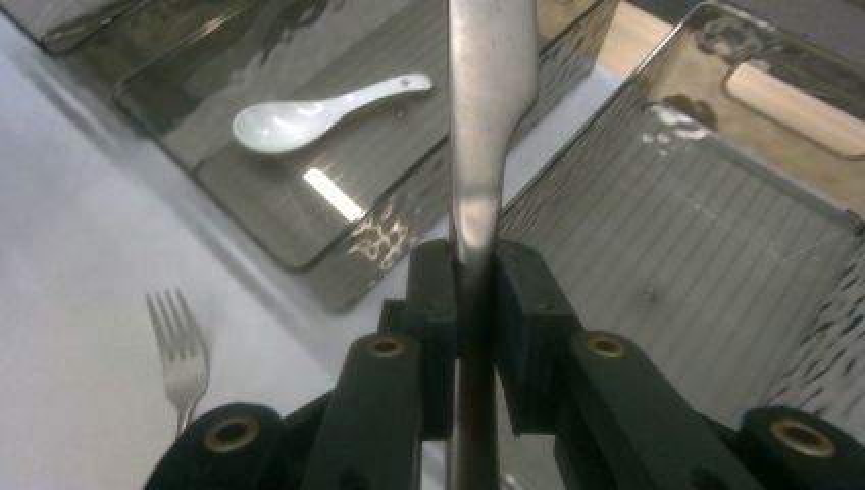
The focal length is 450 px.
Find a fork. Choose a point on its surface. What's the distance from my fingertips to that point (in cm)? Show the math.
Where the fingertips would meet: at (467, 271), depth ≈ 11.2 cm
Fork: at (176, 327), depth ≈ 25.3 cm
Forward = object depth - fingertip depth = 25.3 - 11.2 = 14.1 cm
Right of the fingertips ≈ -15.5 cm
Down from the fingertips ≈ 4.1 cm
Distance = √(forward² + right² + down²) = √(14.1² + (-15.5)² + 4.1²) = 21.4 cm
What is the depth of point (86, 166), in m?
0.30
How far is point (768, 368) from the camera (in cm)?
23.1
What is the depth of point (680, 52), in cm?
26.7
